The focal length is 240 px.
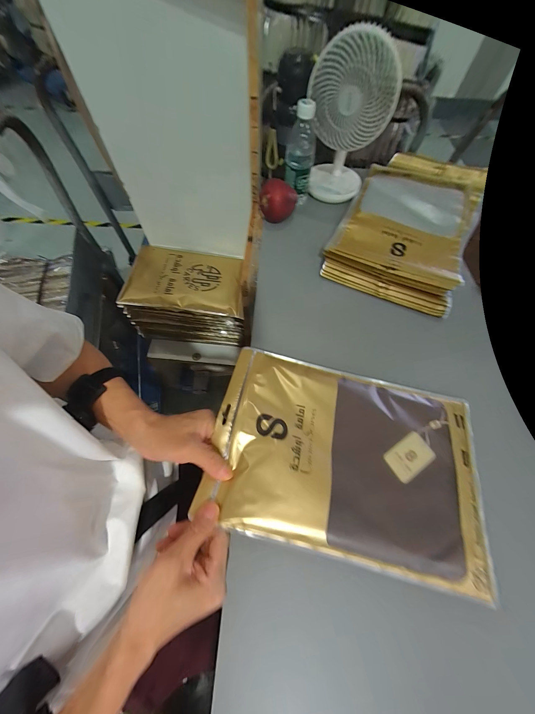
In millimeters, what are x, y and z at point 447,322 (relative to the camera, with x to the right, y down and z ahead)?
(329, -62, 446)

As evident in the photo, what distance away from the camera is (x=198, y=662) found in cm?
33.5

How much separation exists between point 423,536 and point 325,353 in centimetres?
31.4

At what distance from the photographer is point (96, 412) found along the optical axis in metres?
0.30

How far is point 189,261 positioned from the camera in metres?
0.75

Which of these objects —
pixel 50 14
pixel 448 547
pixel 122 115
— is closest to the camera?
pixel 448 547

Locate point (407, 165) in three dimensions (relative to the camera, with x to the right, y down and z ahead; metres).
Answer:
(0.368, -0.503, 0.641)

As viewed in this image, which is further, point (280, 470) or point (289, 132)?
point (289, 132)

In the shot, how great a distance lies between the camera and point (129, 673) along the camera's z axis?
0.674ft

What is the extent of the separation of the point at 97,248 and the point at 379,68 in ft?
2.89

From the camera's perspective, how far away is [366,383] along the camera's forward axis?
0.39 metres

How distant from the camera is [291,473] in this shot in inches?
11.54

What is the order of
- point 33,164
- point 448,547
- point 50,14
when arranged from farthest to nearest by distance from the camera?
point 33,164 → point 50,14 → point 448,547

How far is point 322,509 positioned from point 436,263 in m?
0.51

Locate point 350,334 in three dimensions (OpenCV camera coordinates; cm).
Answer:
(16.5, -4.6, 48.7)

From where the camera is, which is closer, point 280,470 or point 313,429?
point 280,470

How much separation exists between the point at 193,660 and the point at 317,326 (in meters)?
0.55

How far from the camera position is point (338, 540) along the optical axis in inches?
10.91

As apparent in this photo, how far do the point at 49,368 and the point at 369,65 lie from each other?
27.07 inches

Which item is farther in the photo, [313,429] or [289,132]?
[289,132]

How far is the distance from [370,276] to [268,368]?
28.5cm

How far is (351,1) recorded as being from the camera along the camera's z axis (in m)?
0.52

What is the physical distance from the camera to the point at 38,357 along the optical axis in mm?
280
